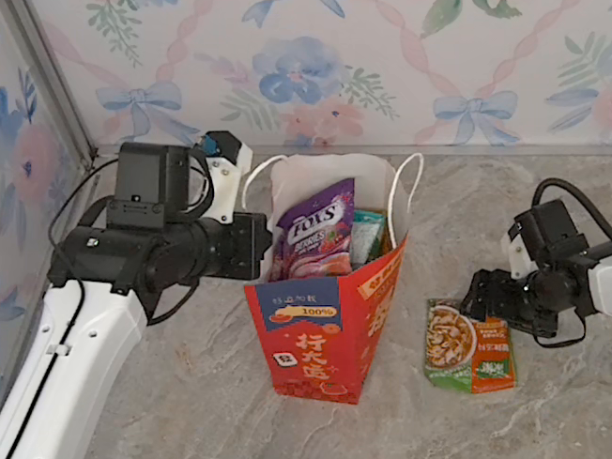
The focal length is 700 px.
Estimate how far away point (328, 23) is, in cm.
107.4
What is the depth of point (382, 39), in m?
1.10
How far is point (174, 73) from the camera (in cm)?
115.2
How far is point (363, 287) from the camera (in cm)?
77.3
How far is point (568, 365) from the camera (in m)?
0.98
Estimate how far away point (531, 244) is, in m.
0.84
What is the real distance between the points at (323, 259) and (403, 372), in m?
0.24
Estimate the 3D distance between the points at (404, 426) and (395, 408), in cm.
2.7
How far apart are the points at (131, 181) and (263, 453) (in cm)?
45.2
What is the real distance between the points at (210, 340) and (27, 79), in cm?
50.8
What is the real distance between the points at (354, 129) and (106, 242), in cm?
73.8
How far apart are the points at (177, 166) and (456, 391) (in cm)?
51.7
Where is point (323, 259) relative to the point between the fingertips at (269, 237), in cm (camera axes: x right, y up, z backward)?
5.9, -2.6, -2.5
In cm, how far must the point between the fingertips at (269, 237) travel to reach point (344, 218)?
9.3
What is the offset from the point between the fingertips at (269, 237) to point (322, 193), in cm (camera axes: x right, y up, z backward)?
5.3, 5.3, -7.8
